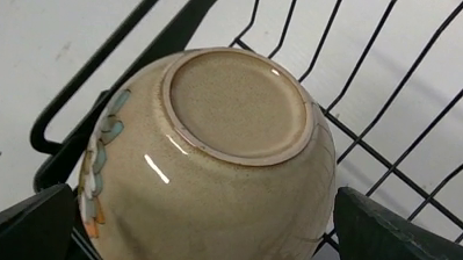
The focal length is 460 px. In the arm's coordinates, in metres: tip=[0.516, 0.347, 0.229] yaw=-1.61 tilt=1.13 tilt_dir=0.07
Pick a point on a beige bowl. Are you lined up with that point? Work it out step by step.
Beige bowl: at (209, 187)
Spot straight below the gripper: (201, 196)
Error right in the picture ~ 0.003 m
Error up in the picture ~ 0.003 m
Picture right, in the arm's axes = (cos(yaw), sin(yaw)) = (cos(-1.61), sin(-1.61)) = (-0.039, -0.999)
Picture up, in the arm's axes = (-sin(yaw), cos(yaw)) = (0.999, -0.039)
Move = error right * picture right + error up * picture up = 0.003 * (-0.039, -0.999) + 0.003 * (0.999, -0.039) = (0.003, -0.003) m
Target = tip + move = (0.516, 0.347) + (0.003, -0.003) = (0.519, 0.344) m
Length of the move = sqrt(0.003**2 + (-0.003)**2) = 0.004 m
Lined up (within 0.02 m)? 0.004 < 0.02, so yes
